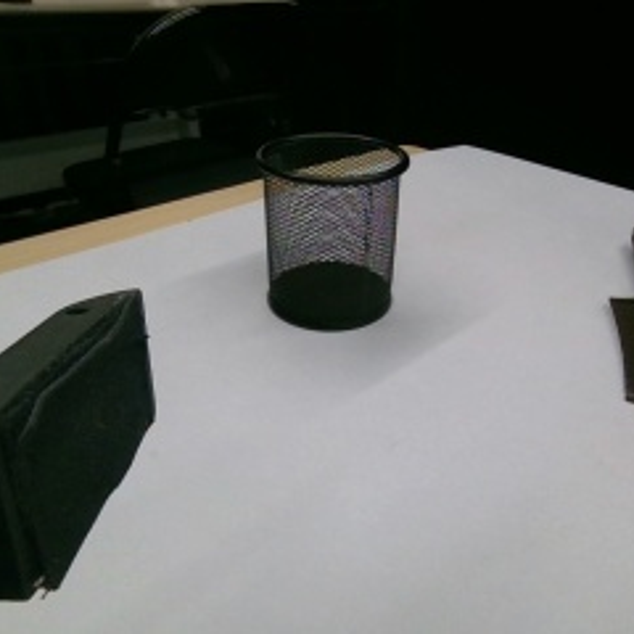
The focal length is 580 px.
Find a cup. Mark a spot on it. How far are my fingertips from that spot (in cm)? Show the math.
Where the fingertips would meet: at (417, 327), depth ≈ 11.2 cm
Cup: at (334, 262), depth ≈ 33.5 cm
Ahead = object depth − fingertip depth = 33.5 − 11.2 = 22.3 cm
Right of the fingertips ≈ -2.9 cm
Down from the fingertips ≈ -3.4 cm
Straight-line distance = √(ahead² + right² + down²) = √(22.3² + (-2.9)² + (-3.4)²) = 22.7 cm
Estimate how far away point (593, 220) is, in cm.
53.4
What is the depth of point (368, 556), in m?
0.23
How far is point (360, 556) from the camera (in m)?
0.23
